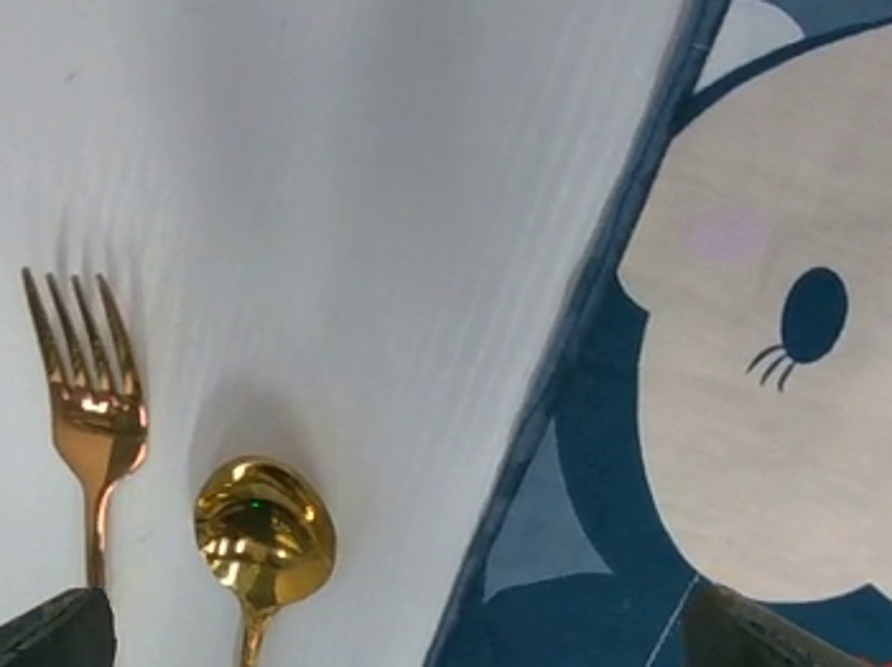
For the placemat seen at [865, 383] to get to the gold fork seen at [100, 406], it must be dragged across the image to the left.
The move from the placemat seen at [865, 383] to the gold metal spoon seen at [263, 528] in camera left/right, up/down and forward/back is 12.9 cm to the left, 3.1 cm down and 2.5 cm forward.
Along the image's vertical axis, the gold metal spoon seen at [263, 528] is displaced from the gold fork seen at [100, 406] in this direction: down.
